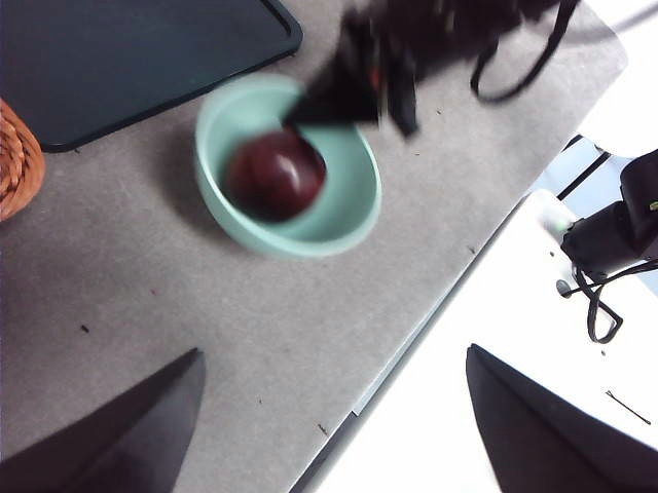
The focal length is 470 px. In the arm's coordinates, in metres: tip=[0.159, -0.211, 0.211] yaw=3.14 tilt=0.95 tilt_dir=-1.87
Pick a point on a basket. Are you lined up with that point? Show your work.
Basket: pixel (22, 156)
Spot straight below the gripper: (214, 452)
Error right in the picture ~ -0.125 m
Error up in the picture ~ 0.124 m
Picture right, in the arm's axes = (cos(yaw), sin(yaw)) = (cos(3.14), sin(3.14)) = (-1.000, 0.002)
Picture up, in the arm's axes = (-sin(yaw), cos(yaw)) = (-0.002, -1.000)
Move = error right * picture right + error up * picture up = -0.125 * (-1.000, 0.002) + 0.124 * (-0.002, -1.000) = (0.125, -0.124) m
Target = tip + move = (0.159, -0.211) + (0.125, -0.124) = (0.284, -0.335) m
Distance to move = sqrt(0.125**2 + (-0.124)**2) = 0.176 m
Lined up (within 0.02 m)? 0.176 >= 0.02, so no
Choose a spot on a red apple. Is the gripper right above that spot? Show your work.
Red apple: pixel (275, 175)
Spot straight below the gripper: (214, 452)
Error right in the picture ~ 0.007 m
Error up in the picture ~ 0.159 m
Picture right, in the arm's axes = (cos(yaw), sin(yaw)) = (cos(3.14), sin(3.14)) = (-1.000, 0.002)
Picture up, in the arm's axes = (-sin(yaw), cos(yaw)) = (-0.002, -1.000)
Move = error right * picture right + error up * picture up = 0.007 * (-1.000, 0.002) + 0.159 * (-0.002, -1.000) = (-0.007, -0.159) m
Target = tip + move = (0.159, -0.211) + (-0.007, -0.159) = (0.152, -0.370) m
Distance to move = sqrt((-0.007)**2 + (-0.159)**2) = 0.159 m
Lined up (within 0.02 m)? 0.159 >= 0.02, so no
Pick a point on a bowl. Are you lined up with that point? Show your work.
Bowl: pixel (248, 108)
Spot straight below the gripper: (214, 452)
Error right in the picture ~ -0.014 m (measured in the arm's xy plane; from this camera angle, the point appears right of the landing spot)
Error up in the picture ~ 0.216 m
Picture right, in the arm's axes = (cos(yaw), sin(yaw)) = (cos(3.14), sin(3.14)) = (-1.000, 0.002)
Picture up, in the arm's axes = (-sin(yaw), cos(yaw)) = (-0.002, -1.000)
Move = error right * picture right + error up * picture up = -0.014 * (-1.000, 0.002) + 0.216 * (-0.002, -1.000) = (0.014, -0.216) m
Target = tip + move = (0.159, -0.211) + (0.014, -0.216) = (0.173, -0.427) m
Distance to move = sqrt(0.014**2 + (-0.216)**2) = 0.216 m
Lined up (within 0.02 m)? 0.216 >= 0.02, so no
